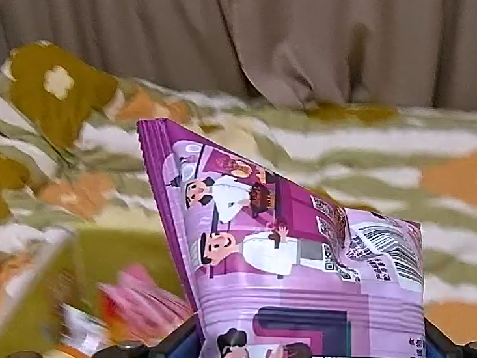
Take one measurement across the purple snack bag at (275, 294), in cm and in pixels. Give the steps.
Real size ≈ 6.0 cm
Opposite edges: (190, 299), (421, 287)
Size in pixels = √((421 − 190)² + (299 − 287)²) = 231 px
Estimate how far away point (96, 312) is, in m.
0.443
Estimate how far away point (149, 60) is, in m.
1.480
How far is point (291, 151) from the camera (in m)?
1.165
